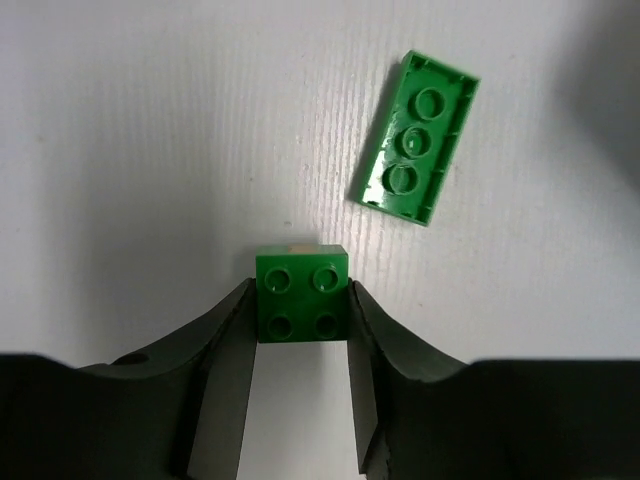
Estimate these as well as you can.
A graduated filter darkens the photo progressively toward its top edge. Which of the small green brick at column 302, row 296 or the long green brick at column 412, row 137 gets darkened more?
The long green brick

If you crop this photo from the top edge downward, is the long green brick at column 412, row 137 the last of the two to be cut away, compared with the small green brick at column 302, row 296?
No

If the photo is rotated 180 degrees, on which side of the small green brick at column 302, row 296 does the long green brick at column 412, row 137 appear, left or right?
Left

If someone at the camera is told to take the leftmost of the two, which do they pick, the small green brick at column 302, row 296 or the long green brick at column 412, row 137?
The small green brick

